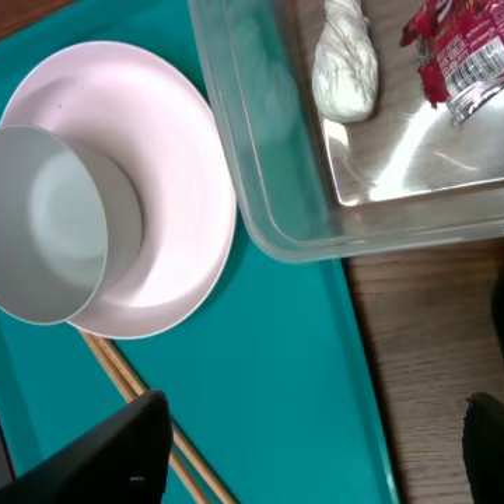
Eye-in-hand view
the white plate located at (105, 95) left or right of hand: left
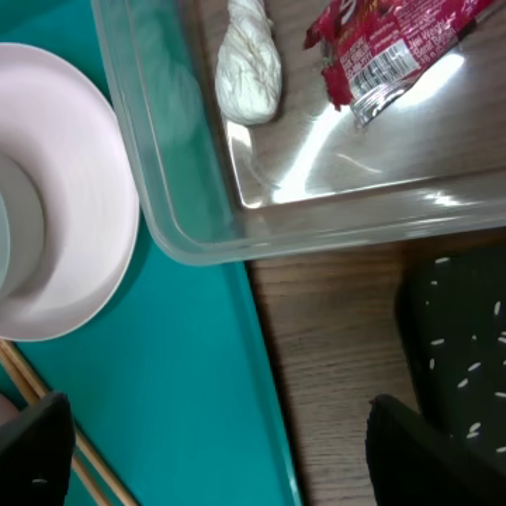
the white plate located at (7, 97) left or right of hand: left
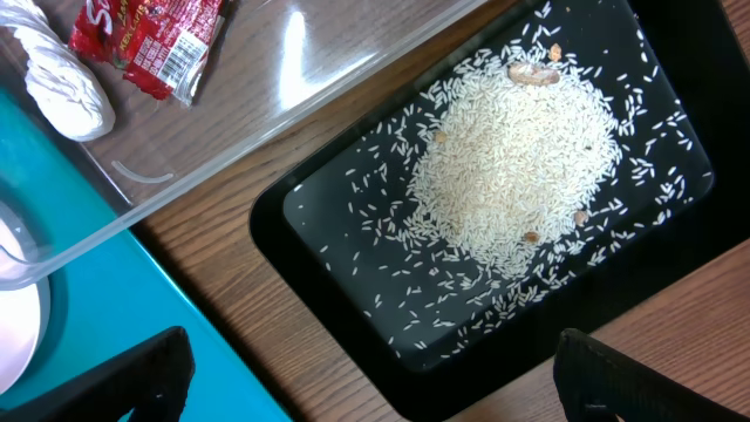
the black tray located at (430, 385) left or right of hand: right
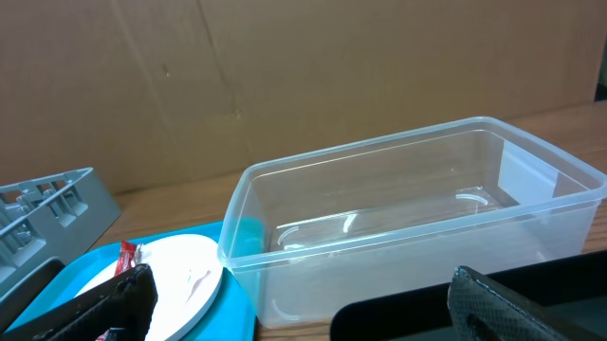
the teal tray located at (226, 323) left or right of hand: left
